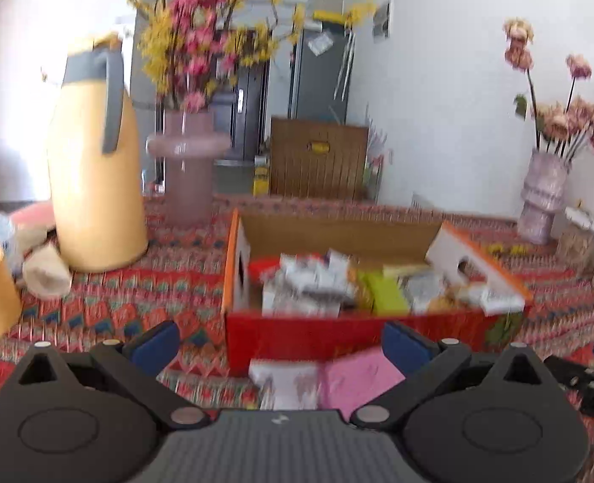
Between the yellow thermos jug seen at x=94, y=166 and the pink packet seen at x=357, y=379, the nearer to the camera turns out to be the pink packet.
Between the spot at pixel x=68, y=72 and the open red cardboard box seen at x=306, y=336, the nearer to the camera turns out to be the open red cardboard box seen at x=306, y=336.
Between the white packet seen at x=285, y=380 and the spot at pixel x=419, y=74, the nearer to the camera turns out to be the white packet seen at x=285, y=380.
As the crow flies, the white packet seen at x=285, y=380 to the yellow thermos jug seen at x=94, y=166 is 0.316 m.
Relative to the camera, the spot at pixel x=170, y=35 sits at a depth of 0.321 m.
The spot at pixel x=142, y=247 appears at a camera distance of 0.417 m.
